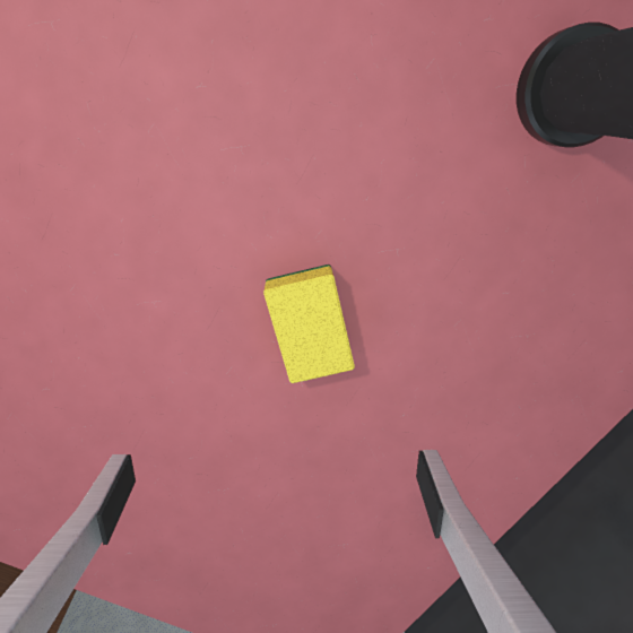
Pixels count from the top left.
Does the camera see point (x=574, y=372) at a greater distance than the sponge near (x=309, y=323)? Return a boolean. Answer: true
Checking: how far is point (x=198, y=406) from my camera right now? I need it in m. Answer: It's about 0.497m away.
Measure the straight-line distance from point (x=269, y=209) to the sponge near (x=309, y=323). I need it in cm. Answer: ~10.7cm
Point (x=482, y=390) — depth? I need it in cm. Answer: I'd estimate 50.4cm.
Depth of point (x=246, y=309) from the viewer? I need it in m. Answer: 0.458m.
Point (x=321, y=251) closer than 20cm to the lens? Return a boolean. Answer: false
